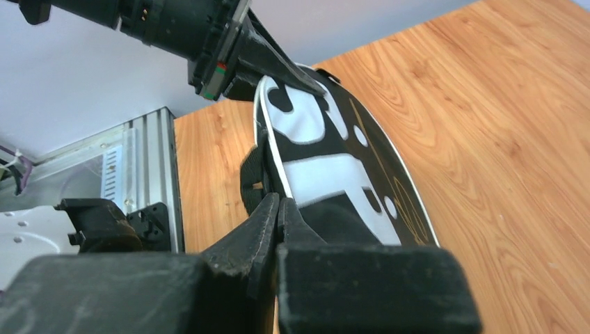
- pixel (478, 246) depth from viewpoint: 13 inches
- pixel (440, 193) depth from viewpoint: 15 inches
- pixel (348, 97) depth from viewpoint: 12 inches
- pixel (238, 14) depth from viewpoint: 8 inches
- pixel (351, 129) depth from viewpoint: 10 inches
